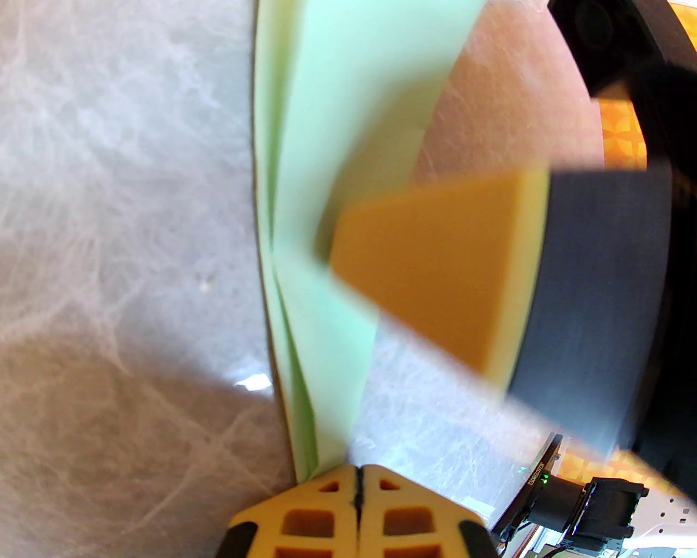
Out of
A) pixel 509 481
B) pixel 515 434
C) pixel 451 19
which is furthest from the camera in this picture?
pixel 509 481

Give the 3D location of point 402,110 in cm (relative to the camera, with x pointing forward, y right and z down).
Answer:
(8.2, 1.4, -4.5)

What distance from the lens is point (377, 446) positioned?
3.92 inches

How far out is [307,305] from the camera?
0.238 feet

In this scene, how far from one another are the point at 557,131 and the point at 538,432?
0.252 metres

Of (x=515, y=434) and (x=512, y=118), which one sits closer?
(x=512, y=118)

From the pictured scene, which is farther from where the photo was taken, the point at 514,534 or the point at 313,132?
the point at 514,534

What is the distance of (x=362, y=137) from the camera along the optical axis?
0.074 metres

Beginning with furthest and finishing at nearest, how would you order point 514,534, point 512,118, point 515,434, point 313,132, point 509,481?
point 514,534, point 509,481, point 515,434, point 512,118, point 313,132

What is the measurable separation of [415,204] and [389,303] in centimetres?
1.7

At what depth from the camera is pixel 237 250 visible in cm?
6.1

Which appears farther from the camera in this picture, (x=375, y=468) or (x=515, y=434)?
(x=515, y=434)

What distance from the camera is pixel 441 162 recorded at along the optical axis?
3.90 inches

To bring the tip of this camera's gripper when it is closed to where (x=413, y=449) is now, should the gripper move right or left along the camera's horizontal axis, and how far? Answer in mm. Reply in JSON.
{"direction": "right", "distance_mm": 28}

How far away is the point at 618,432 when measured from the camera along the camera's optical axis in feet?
0.156

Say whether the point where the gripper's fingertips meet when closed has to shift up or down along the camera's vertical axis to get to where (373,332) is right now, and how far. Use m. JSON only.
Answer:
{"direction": "up", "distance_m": 0.036}

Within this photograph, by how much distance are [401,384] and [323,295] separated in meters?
0.043

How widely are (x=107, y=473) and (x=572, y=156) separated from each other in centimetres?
30.8

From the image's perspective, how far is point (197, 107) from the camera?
1.96 inches

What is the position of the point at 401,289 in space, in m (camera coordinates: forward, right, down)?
(0.059, 0.009, 0.000)

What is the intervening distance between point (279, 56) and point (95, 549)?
0.104 meters

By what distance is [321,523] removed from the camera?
7.1 centimetres

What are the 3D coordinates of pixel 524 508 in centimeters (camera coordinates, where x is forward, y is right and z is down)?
(30.4, 19.4, 23.4)

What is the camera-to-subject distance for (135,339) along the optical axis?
50 mm

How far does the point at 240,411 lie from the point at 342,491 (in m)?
0.031

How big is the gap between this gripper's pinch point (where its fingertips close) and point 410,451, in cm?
3.6

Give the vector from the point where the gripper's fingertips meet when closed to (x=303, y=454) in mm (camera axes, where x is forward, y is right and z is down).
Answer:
(-14, -4, -9)
